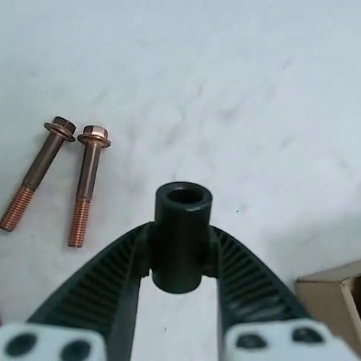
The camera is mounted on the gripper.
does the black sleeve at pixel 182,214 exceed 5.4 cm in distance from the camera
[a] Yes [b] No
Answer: a
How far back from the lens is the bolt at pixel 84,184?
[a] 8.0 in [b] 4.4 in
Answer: a
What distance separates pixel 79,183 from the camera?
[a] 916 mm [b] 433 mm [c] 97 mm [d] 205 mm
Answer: d
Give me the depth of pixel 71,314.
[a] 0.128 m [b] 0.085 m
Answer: b
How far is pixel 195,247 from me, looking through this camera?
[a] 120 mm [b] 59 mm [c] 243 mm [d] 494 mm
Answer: a
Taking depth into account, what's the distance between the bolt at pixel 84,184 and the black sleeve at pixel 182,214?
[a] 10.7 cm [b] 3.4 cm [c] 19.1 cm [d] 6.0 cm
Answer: a
